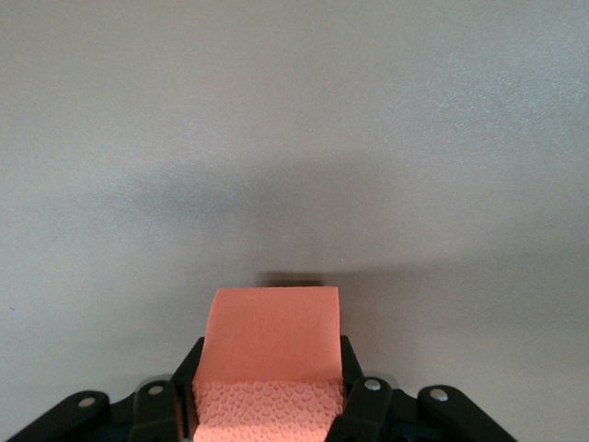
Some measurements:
What is the depth value of the point at <249, 294>? [inches] Round it.
6 inches.
Camera-to-point at <250, 191> range? [inches] Round it.
7 inches.
Who's closer to the camera, the point at <327, 255> or the point at <36, 371>?
The point at <327, 255>.
Find the real distance, not the image one, between the point at <327, 255> and the point at <274, 98>. [inches] Round it.
3 inches.
Depth of the point at <274, 98> from the viewer? [inches] Round it.
7 inches.
In this picture, how far from the camera is the point at <366, 370>? [inches] Round it.
8 inches.
What is the depth value of the point at <324, 196>? [inches] Round it.
7 inches.
what is distance between the point at <249, 294> and the point at <366, 370>
[inches] Round it.
3 inches.
